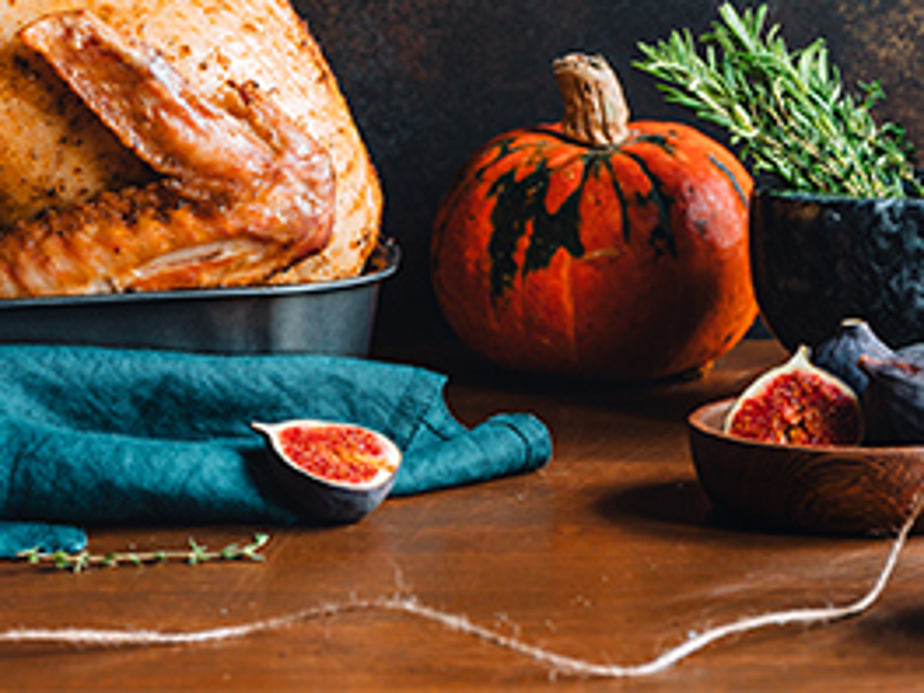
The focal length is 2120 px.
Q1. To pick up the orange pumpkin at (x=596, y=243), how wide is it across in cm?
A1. I'd put it at 13.0 cm.

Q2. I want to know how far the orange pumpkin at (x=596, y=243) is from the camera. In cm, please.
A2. Its depth is about 86.5 cm.

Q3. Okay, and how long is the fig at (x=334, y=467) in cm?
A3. It's about 5.0 cm long.

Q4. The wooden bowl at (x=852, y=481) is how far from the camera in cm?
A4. It's 66.7 cm away.

